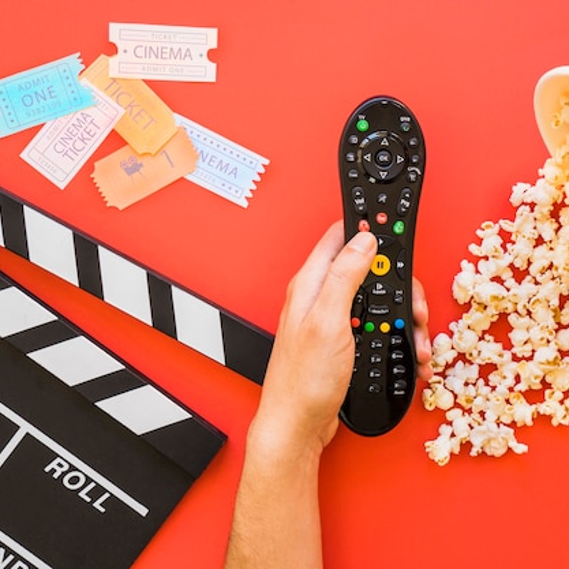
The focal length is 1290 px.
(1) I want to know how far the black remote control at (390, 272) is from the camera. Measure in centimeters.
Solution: 76.6 centimeters
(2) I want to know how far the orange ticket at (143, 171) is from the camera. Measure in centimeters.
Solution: 80.4 centimeters
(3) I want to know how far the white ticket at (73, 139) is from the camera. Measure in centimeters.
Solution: 80.9 centimeters
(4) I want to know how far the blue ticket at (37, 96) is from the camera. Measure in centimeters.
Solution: 80.8 centimeters
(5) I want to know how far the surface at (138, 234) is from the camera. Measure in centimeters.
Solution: 80.8 centimeters
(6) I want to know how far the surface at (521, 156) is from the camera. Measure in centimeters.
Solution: 79.4 centimeters
